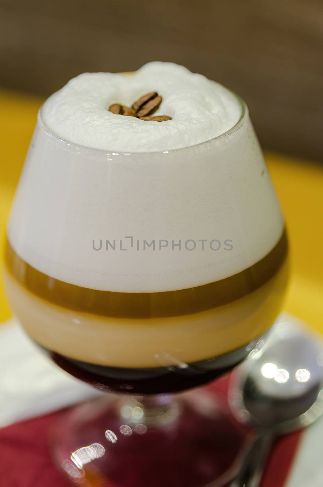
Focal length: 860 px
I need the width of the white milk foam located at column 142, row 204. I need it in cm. ~7.2 cm
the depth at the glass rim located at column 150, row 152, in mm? ~228 mm
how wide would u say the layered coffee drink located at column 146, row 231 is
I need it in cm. ~7.7 cm
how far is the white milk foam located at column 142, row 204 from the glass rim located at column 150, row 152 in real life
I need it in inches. ~0.5 in
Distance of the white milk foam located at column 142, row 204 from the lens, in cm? ~22.9 cm
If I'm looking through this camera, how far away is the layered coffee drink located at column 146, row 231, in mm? ~230 mm
